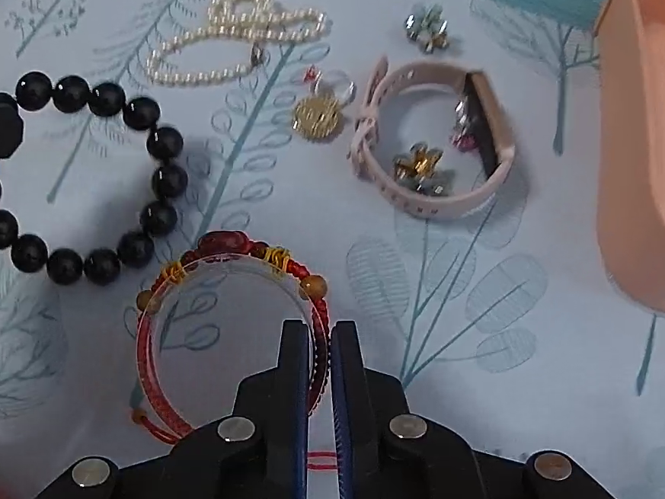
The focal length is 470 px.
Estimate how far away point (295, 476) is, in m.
0.07
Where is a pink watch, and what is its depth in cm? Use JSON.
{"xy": [490, 131], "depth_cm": 16.1}
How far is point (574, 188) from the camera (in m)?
0.17
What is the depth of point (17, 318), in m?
0.18
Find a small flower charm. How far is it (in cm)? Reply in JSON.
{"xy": [423, 28], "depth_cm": 19.9}
